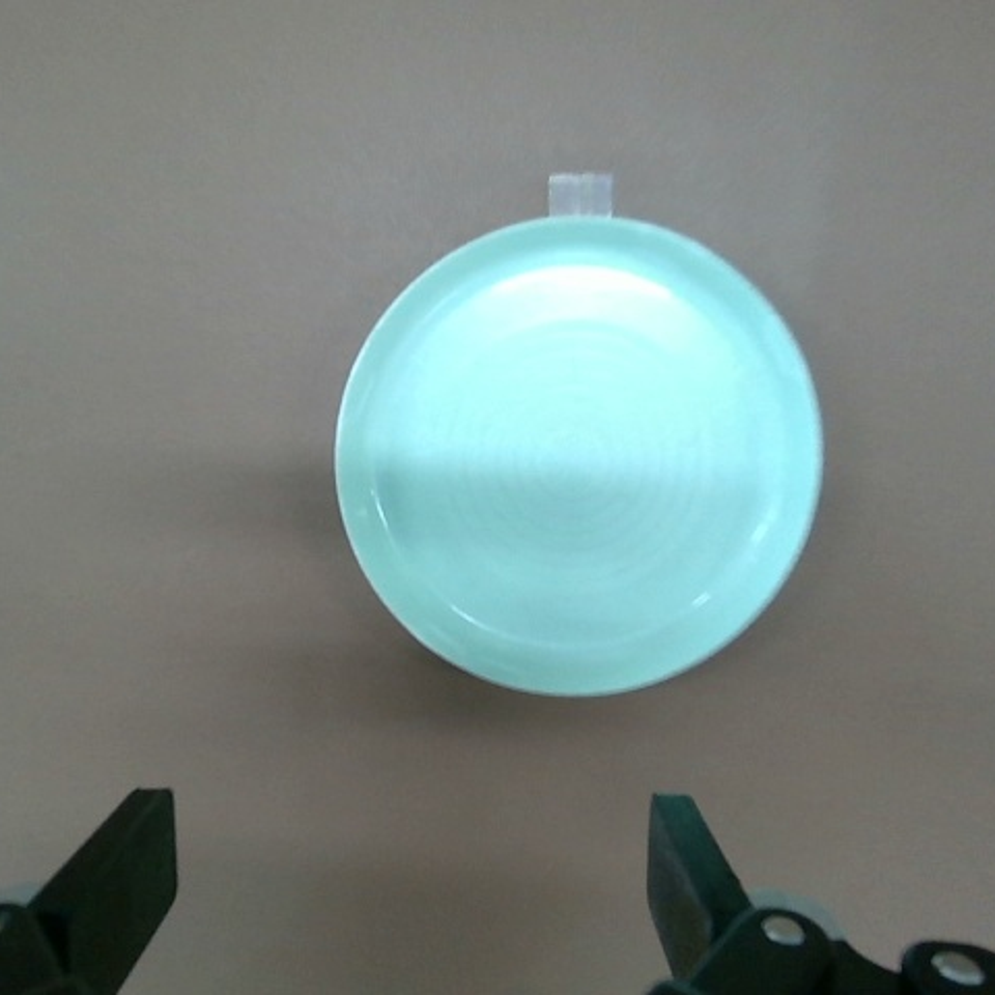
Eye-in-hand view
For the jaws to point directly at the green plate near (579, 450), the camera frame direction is up.
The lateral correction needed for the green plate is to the right.
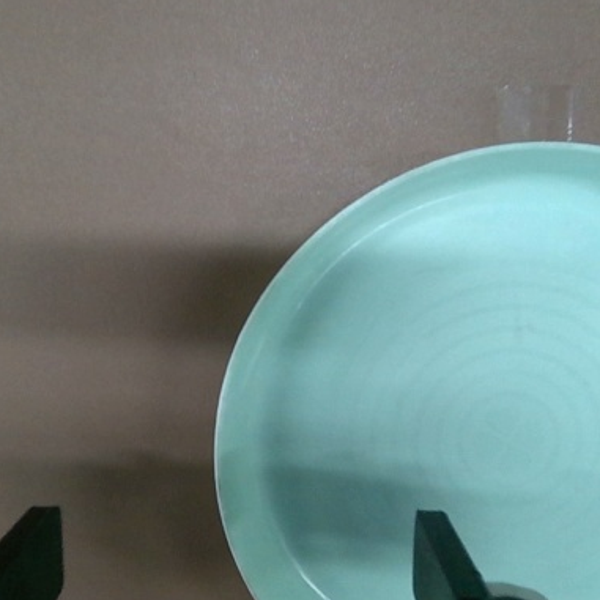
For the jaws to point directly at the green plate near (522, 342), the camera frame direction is up.
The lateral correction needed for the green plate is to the right.
